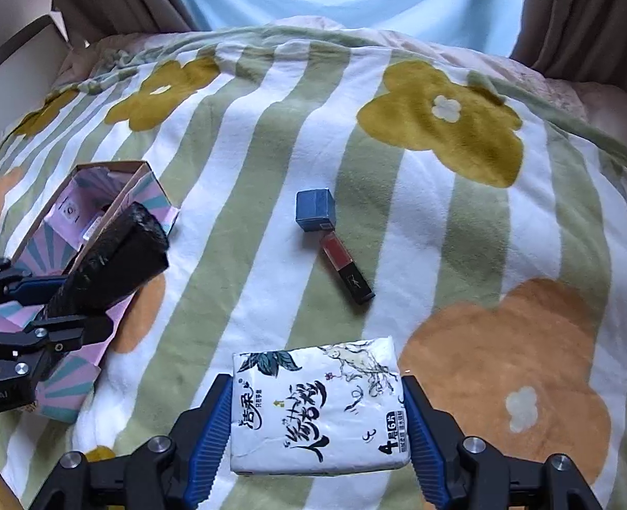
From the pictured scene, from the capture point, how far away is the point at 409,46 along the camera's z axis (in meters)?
0.516

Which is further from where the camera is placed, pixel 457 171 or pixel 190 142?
pixel 190 142

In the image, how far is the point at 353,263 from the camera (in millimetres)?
322

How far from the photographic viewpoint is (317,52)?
507 mm

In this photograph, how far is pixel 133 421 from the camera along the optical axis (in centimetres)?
27.2

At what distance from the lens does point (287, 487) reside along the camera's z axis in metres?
0.232

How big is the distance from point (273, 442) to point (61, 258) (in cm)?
45.6

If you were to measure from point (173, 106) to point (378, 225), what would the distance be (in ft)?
1.404

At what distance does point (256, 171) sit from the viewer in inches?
16.19

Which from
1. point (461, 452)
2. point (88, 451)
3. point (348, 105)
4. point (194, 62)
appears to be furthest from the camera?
point (194, 62)

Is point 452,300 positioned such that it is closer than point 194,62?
Yes

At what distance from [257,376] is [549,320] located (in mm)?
313

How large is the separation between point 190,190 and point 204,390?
0.899 ft

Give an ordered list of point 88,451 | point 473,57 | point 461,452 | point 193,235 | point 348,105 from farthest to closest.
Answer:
point 473,57
point 348,105
point 193,235
point 88,451
point 461,452

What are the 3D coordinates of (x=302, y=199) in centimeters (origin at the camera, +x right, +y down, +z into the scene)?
(-1.2, -6.2, 34.8)

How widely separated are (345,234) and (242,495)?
0.294 m

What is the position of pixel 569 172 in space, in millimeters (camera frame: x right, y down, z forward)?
(341, -126, 314)

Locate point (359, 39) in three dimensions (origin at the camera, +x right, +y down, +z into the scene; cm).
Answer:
(8.6, -42.2, 50.6)

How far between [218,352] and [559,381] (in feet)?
1.186

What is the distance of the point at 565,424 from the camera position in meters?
0.208

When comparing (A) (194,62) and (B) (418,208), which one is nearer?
(B) (418,208)

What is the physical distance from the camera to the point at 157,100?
1.693ft

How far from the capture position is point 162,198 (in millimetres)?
368
